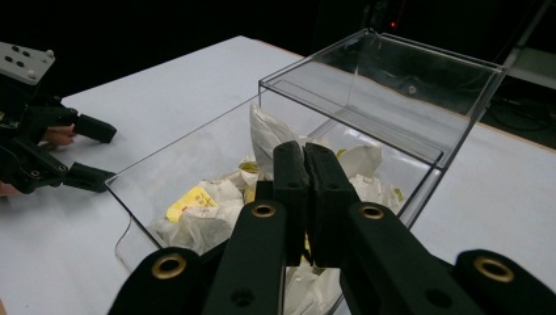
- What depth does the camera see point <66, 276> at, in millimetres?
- 223 millimetres
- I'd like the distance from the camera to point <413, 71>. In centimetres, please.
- 32.5 centimetres
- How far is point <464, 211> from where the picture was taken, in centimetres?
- 28.2 centimetres
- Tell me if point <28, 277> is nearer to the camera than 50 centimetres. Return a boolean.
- true
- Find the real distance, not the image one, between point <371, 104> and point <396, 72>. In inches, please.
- 2.2 inches
